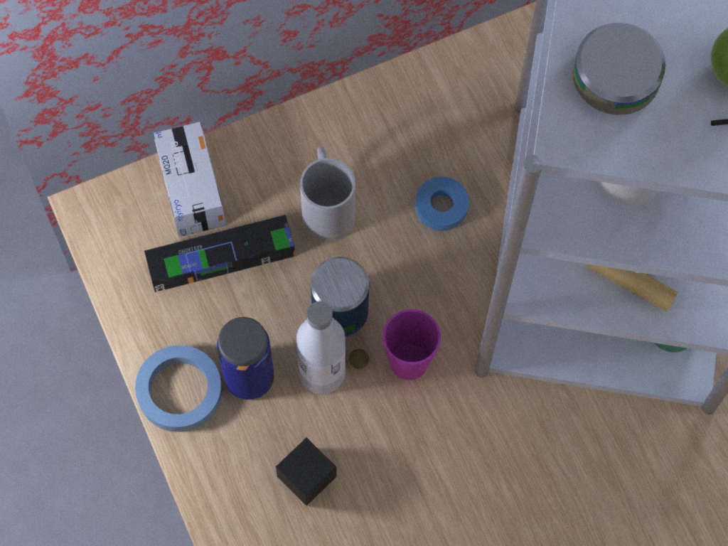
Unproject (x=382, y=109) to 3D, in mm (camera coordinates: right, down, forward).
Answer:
(25, -226, 2370)

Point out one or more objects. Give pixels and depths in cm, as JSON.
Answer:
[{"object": "ball", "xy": [358, 358], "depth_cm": 221.5}]

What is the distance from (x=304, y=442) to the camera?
2.15 meters

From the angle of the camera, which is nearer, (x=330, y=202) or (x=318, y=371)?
(x=318, y=371)

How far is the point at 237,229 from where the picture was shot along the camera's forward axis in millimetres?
2262

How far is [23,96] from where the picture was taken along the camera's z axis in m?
2.45

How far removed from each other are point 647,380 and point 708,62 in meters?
0.65

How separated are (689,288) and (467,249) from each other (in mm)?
364

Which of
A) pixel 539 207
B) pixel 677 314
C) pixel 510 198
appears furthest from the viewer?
pixel 510 198

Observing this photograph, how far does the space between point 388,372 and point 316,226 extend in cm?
21.5

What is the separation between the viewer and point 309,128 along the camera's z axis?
7.739ft

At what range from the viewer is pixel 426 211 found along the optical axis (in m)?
2.30

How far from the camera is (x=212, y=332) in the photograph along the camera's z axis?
2.25 meters

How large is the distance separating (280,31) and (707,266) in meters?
0.99

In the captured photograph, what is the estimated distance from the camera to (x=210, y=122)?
9.111ft

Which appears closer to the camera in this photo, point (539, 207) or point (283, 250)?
point (539, 207)

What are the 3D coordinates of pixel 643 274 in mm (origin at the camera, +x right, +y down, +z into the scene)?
(328, 2, 2016)

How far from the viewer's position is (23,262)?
121.06 inches
